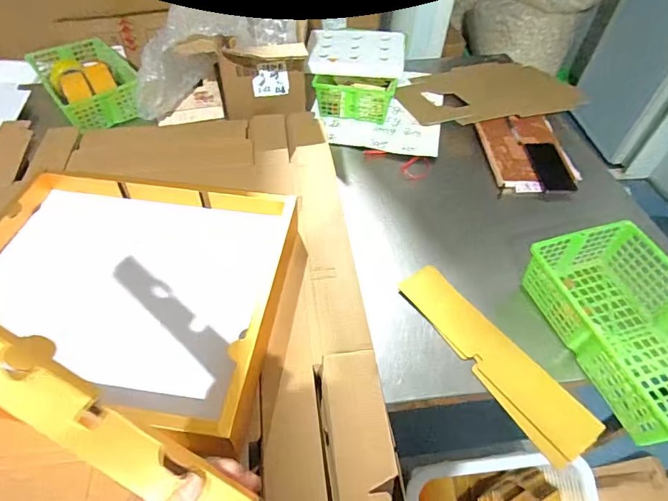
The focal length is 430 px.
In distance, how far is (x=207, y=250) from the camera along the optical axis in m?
0.64

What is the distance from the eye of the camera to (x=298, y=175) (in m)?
0.84

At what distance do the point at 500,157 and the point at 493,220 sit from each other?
16.3 cm

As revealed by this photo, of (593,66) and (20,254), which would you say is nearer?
(20,254)

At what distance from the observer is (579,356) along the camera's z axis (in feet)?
2.31

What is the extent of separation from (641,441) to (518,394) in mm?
173

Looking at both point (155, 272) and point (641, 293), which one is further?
point (641, 293)

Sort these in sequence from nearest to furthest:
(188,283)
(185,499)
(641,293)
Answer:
1. (185,499)
2. (188,283)
3. (641,293)

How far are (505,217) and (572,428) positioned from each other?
1.461ft

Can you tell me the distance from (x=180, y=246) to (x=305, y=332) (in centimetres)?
23.4

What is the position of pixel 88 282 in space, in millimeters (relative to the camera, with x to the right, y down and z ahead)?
(-354, 46, 600)

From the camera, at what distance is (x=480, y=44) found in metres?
2.33

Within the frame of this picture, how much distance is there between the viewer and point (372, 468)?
514 millimetres

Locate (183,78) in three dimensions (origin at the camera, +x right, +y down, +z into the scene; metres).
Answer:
(-0.373, -0.425, 1.039)

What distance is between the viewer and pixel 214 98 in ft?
3.59

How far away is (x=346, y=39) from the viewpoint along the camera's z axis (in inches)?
43.69

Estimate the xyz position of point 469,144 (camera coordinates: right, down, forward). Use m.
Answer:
(0.321, -0.253, 1.037)

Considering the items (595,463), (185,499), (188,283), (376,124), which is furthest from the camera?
(595,463)

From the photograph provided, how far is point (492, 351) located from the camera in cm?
71.5

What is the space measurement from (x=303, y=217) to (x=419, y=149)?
41.5 centimetres

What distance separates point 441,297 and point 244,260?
364mm

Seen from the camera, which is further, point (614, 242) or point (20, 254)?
point (614, 242)

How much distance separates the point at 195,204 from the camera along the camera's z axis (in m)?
0.71
